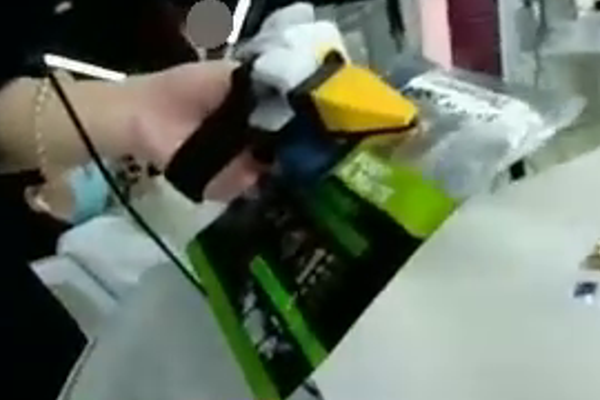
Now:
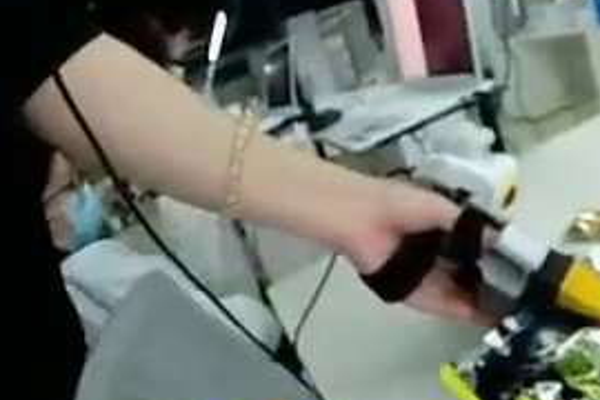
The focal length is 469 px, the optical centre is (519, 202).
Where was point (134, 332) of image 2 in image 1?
[140, 329]
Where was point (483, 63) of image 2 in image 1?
[512, 76]
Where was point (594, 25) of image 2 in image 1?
out of view
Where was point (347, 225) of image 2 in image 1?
moved
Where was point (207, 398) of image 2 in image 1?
out of view
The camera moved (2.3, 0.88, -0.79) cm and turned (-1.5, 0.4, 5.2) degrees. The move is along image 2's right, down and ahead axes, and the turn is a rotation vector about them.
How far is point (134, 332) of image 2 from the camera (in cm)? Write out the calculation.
Same point in image 1: (140, 329)
Lens distortion: too large to triangulate
Depth by eye ≈ 21.1 cm
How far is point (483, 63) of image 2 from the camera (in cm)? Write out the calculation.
Same point in image 1: (512, 76)
Lens distortion: small
Without the rotation = (512, 76) rotated by (1.5, -0.4, -5.2) degrees = (497, 64)
Disparity in x = 497 - 483 = 14 px
Pixels from centre = 497 - 519 = -22 px
Depth = (focal length · move right - pixels from centre · move ahead) / disparity = (469 · 2.3 - (-22) · (-0.79)) / 14 = (1078.7 - 17.38) / 14 = 1061.32 / 14 = 75.8 cm
